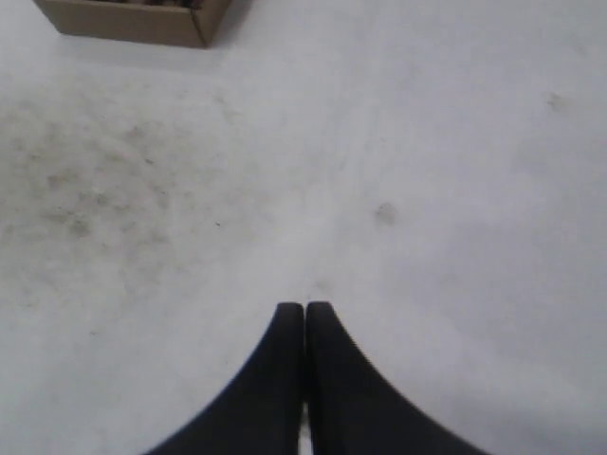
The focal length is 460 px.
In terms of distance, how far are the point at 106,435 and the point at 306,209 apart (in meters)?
0.174

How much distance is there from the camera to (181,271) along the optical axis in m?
0.301

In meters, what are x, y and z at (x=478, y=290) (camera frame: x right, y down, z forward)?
(0.101, 0.049, 0.270)

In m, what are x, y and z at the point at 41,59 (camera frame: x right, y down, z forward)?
(-0.236, -0.132, 0.422)

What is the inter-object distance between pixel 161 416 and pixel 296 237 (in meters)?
0.128

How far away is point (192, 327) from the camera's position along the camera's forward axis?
0.927 feet

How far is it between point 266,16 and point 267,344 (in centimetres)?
37.3

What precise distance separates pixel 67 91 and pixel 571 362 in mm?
413

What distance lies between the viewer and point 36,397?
10.80 inches

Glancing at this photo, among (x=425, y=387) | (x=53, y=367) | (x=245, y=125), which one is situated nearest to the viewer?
(x=425, y=387)

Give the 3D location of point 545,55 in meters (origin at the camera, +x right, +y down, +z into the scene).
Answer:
(0.179, -0.112, 0.348)

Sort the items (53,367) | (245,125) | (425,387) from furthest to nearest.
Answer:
1. (245,125)
2. (53,367)
3. (425,387)

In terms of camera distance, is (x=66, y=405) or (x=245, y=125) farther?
(x=245, y=125)

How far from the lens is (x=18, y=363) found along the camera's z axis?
286mm

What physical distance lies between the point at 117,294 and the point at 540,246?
26.2 centimetres

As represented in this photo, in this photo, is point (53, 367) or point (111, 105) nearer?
point (53, 367)

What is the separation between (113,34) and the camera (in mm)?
427

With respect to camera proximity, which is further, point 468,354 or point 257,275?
point 257,275

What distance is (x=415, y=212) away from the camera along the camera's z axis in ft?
0.981

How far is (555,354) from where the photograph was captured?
0.248 m

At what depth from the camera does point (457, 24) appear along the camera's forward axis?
1.230 feet

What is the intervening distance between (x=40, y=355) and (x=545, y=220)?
0.319 meters

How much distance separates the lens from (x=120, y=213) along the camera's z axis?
1.081 feet
